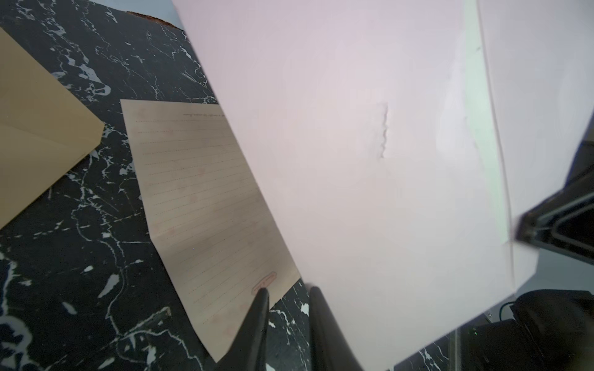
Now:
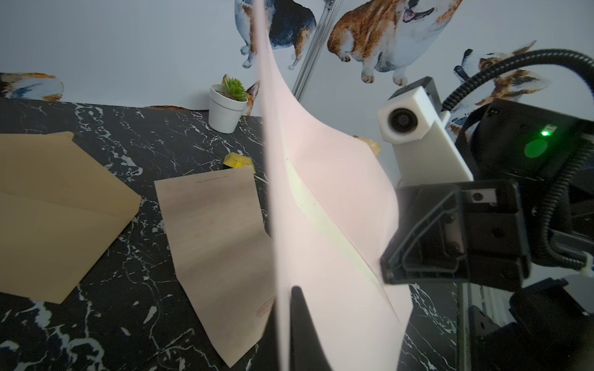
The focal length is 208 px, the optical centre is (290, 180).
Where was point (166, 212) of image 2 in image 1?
[138, 149]
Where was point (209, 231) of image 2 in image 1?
[198, 184]
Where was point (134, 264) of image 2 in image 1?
[89, 215]
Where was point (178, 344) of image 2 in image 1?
[148, 327]
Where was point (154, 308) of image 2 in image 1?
[116, 277]
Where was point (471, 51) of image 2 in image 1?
hidden
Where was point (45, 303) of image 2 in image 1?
out of view
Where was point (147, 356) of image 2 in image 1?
[101, 343]
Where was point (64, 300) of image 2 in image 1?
out of view
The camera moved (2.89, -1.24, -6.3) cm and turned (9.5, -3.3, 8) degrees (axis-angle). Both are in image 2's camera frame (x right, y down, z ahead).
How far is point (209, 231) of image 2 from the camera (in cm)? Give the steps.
Same point in image 1: (198, 184)
Lens distortion: small
With the camera's turn undone = (198, 184) rotated by (-9.5, 3.3, -8) degrees = (214, 230)
Parallax in x = 214 − 209 = 5 px, too small to triangulate
Depth ≈ 26.4 cm
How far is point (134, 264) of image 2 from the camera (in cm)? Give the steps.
Same point in image 1: (89, 215)
Lens distortion: small
With the camera's turn undone = (89, 215) rotated by (-9.5, 3.3, -8) degrees = (110, 276)
Parallax in x = 110 − 134 = -24 px
Pixels from centre = 110 − 290 = -180 px
Depth = (focal length × move right − pixels from centre × move ahead) / parallax = (208 × 2.89 − (-180) × (-6.3)) / (-24) = (601.12 − 1134) / (-24) = -532.88 / (-24) = 22.2 cm
